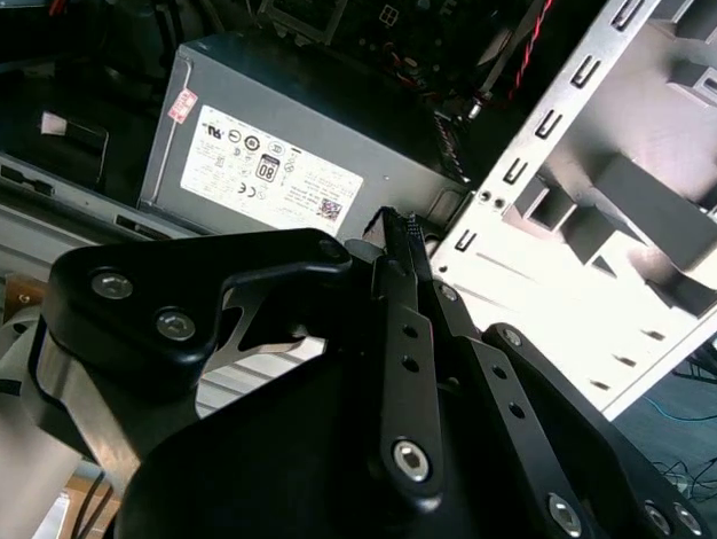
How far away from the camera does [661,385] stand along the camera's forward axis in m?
1.654

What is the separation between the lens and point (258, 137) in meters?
0.202

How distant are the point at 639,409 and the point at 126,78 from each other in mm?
2001

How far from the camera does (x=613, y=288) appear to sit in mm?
424

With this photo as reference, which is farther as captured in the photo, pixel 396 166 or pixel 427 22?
pixel 427 22

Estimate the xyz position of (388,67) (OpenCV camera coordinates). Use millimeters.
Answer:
(21, -142, 315)

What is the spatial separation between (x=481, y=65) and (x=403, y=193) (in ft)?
0.286

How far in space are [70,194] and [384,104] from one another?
0.593 ft

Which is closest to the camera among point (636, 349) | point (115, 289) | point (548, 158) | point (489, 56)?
point (115, 289)

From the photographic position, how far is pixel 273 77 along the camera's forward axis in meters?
0.208

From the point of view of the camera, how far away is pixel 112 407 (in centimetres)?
6.9

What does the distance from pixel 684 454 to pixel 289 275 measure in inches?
93.08

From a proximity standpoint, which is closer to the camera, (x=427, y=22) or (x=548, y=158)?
(x=427, y=22)

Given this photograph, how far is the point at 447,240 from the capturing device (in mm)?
209

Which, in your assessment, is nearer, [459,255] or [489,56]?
[459,255]

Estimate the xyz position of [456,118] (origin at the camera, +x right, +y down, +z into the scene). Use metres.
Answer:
(0.071, -0.109, 0.327)

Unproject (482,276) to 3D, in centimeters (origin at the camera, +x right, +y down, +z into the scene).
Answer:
(11.6, 0.7, 42.4)

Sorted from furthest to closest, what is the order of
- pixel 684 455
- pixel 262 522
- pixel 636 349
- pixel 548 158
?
pixel 684 455 > pixel 636 349 > pixel 548 158 > pixel 262 522

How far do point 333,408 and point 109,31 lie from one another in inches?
13.54

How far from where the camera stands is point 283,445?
6.6cm

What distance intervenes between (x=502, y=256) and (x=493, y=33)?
21.7 centimetres

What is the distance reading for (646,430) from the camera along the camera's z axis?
1791mm

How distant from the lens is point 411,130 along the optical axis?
257 millimetres
